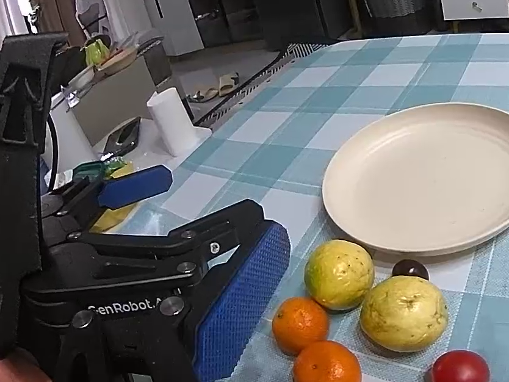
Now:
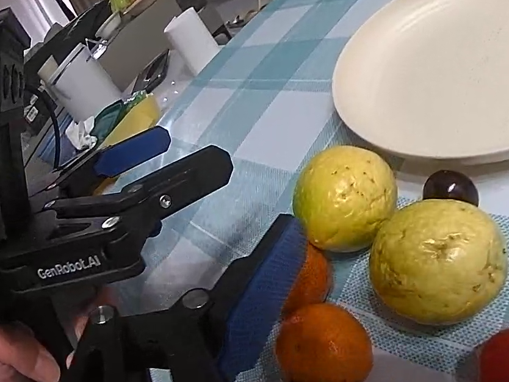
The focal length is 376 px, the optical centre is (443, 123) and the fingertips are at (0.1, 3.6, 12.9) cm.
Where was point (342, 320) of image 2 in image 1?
[342, 350]
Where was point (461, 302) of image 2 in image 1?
[421, 334]
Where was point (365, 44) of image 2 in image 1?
[345, 161]
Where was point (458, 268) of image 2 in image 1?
[419, 313]
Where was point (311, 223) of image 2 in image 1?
[320, 288]
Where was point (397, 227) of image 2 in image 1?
[382, 291]
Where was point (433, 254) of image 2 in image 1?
[405, 305]
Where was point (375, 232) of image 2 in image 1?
[362, 296]
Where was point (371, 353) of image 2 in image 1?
[361, 372]
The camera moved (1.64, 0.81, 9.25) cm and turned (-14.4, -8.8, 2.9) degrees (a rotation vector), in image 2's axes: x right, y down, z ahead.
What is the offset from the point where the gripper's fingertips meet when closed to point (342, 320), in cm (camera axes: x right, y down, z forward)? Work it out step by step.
Match in image 1: (342, 350)
Lens distortion: too large to triangulate
Depth by eye ≈ 12.4 cm
Right of the camera ≈ -3.8 cm
Down from the camera ≈ 7.4 cm
Offset = (right, down, depth) - fingertips = (-3.8, 7.4, 12.4) - (0.1, 3.6, 12.9) = (-3.9, 3.8, -0.5) cm
Would the fingertips close on that exact spot? no
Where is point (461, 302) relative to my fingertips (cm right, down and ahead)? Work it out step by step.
Match in image 1: (421, 334)
Lens distortion: too large to triangulate
Depth by eye ≈ 11.2 cm
Right of the camera ≈ 0.6 cm
Down from the camera ≈ 5.8 cm
Offset = (right, down, depth) - fingertips = (0.6, 5.8, 11.2) - (0.1, 3.6, 12.9) = (0.5, 2.2, -1.7) cm
Would the fingertips close on that exact spot? maybe
